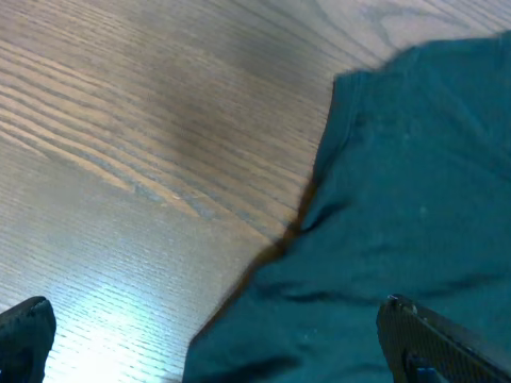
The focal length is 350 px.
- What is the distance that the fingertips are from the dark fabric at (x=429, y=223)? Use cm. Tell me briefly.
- My estimate: 30.8 cm.
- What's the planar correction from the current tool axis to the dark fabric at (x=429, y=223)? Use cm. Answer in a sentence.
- You'd move 20.2 cm to the right and 9.9 cm down.
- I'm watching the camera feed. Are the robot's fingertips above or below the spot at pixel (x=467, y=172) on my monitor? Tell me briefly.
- The robot's fingertips appear below the spot at pixel (x=467, y=172) in the image.
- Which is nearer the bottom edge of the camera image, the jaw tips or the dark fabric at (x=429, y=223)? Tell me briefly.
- The jaw tips are nearer the bottom of the camera image than the dark fabric at (x=429, y=223).
